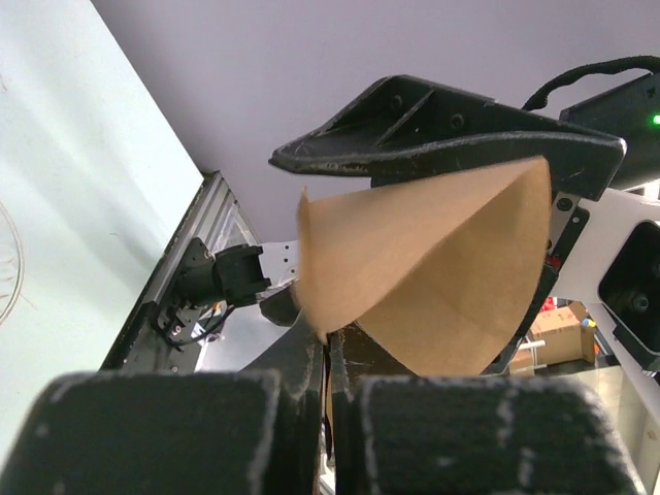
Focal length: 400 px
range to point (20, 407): 0.361 metres.
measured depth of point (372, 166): 0.143 metres.
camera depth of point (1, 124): 0.418 metres.
